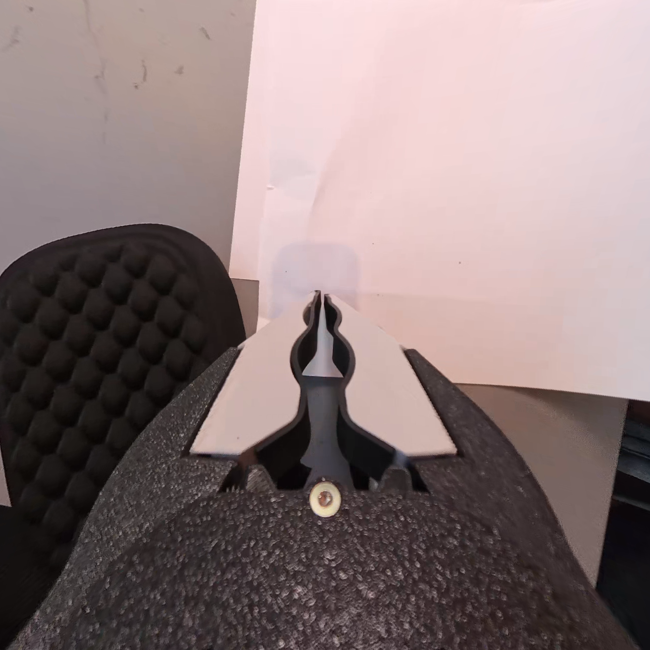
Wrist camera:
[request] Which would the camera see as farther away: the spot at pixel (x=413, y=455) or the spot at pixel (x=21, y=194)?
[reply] the spot at pixel (x=21, y=194)
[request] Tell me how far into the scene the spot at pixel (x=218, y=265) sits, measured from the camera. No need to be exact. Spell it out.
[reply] fifteen centimetres
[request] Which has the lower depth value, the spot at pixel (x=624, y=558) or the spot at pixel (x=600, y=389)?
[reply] the spot at pixel (x=600, y=389)
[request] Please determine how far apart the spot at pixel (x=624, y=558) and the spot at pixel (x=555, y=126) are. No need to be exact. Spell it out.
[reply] thirty centimetres
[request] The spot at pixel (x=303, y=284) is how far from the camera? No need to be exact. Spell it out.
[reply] sixteen centimetres
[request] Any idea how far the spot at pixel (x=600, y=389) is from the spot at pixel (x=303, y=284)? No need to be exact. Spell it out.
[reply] seventeen centimetres
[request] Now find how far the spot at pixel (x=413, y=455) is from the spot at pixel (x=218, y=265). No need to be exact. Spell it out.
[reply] thirteen centimetres
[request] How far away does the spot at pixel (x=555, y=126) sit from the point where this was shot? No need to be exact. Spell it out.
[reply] fifteen centimetres
